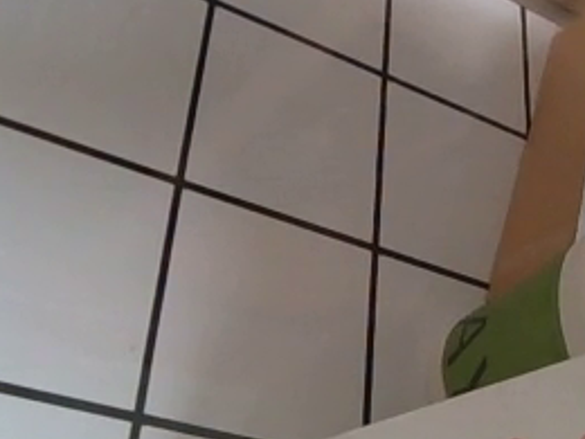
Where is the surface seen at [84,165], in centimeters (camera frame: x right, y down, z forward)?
(-8.3, -2.2, 35.9)

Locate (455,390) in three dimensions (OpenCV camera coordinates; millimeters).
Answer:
(70, 73, 385)

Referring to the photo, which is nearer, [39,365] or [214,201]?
[39,365]

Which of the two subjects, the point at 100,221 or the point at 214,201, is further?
the point at 214,201

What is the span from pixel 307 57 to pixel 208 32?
5.4 centimetres

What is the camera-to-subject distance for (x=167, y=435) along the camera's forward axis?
337mm

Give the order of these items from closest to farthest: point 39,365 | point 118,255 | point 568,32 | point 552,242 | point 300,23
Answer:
point 39,365 < point 118,255 < point 552,242 < point 300,23 < point 568,32

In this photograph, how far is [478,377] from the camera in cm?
37.1

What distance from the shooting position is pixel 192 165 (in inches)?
15.16

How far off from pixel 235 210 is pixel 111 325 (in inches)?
3.04

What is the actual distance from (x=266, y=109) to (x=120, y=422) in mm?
160

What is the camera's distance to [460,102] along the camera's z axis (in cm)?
48.5

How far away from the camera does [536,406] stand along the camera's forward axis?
16.9cm

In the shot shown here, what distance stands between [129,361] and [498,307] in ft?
0.50

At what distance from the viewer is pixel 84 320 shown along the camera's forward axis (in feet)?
1.10

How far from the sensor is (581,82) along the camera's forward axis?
48.2 cm

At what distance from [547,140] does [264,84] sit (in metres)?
0.16

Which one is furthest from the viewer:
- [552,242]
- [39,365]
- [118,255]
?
[552,242]

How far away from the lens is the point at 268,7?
44.0 cm

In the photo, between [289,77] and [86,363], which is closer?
[86,363]

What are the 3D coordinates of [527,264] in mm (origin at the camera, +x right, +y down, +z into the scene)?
(112, 21, 422)

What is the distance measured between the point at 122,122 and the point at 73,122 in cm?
2.1

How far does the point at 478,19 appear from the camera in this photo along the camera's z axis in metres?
0.52
